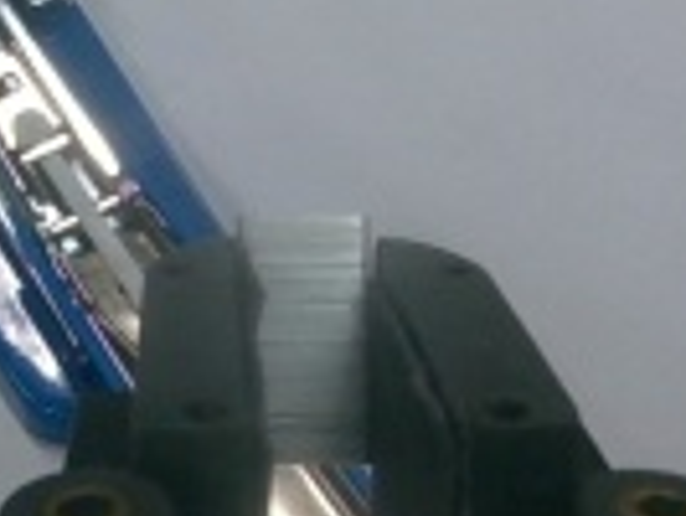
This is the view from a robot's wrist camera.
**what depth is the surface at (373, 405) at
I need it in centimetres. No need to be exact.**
About 10 centimetres

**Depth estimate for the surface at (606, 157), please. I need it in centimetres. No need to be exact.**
About 24 centimetres

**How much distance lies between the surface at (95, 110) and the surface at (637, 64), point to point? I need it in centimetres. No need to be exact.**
About 12 centimetres

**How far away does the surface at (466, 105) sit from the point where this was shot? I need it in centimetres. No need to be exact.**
About 24 centimetres

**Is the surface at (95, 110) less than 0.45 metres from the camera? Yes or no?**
Yes

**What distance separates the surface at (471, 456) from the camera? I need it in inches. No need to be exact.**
About 3 inches

